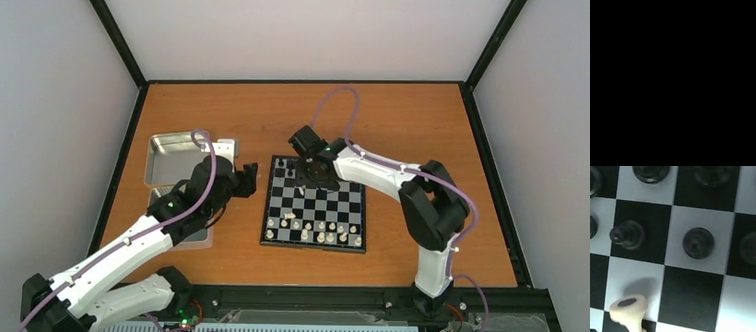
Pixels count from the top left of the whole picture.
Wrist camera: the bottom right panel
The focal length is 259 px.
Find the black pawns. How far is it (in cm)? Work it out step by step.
Position in the image: (698, 242)
Opposite edges: (687, 232), (709, 254)
Apparent span = √((709 - 687)² + (254 - 232)²) = 31 px
Actual span ≈ 1.6 cm
Distance from the camera = focal length × actual span / apparent span = 259 × 1.6 / 31 = 13.4 cm
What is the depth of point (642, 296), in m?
0.137
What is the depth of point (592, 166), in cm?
13.7
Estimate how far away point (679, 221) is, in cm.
13.4
